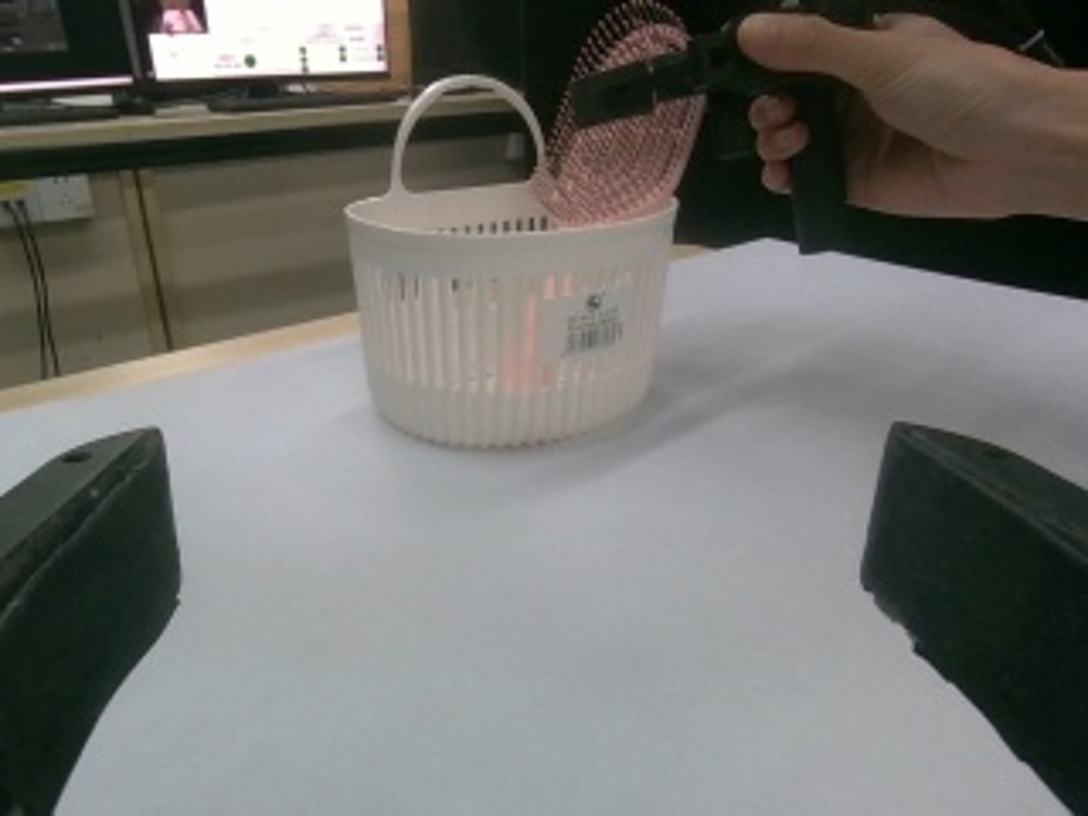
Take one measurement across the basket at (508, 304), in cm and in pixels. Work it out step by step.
Real span ≈ 14.0 cm
Edges: (350, 244), (660, 287)
Span in the image = √((660 − 350)² + (287 − 244)²) = 313 px
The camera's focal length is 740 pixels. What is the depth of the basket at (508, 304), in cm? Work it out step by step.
Depth = focal length × real span / span in the image = 740 × 14.0 / 313 = 33.1 cm
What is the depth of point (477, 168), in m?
1.73
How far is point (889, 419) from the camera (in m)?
0.36
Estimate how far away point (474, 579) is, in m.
0.26
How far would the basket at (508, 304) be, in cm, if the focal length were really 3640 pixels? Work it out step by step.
Depth = focal length × real span / span in the image = 3640 × 14.0 / 313 = 162.8 cm
